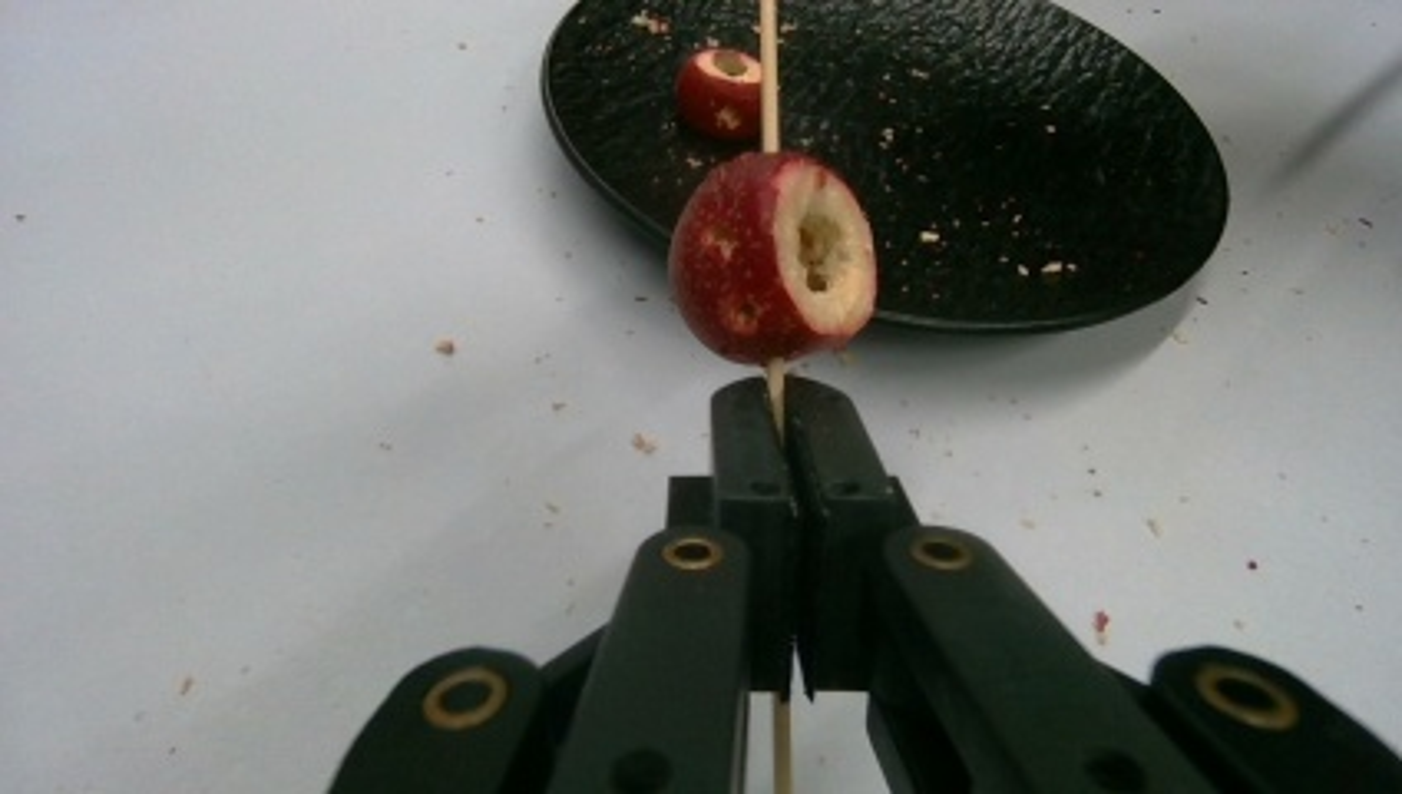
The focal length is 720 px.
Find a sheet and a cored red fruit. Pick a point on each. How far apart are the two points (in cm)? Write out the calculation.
Sheet: pixel (249, 411), depth ~ 15.8 cm
Cored red fruit: pixel (768, 253), depth ~ 7.8 cm
Offset across the image ~ 10.9 cm
Depth offset = 15.8 - 7.8 = 8.0 cm
Straight-line distance = sqrt(offset across the image**2 + depth offset**2) = sqrt(10.9**2 + 8.0**2) = 13.5 cm
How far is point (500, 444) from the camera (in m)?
0.159
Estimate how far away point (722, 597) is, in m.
0.065
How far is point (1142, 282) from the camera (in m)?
0.179
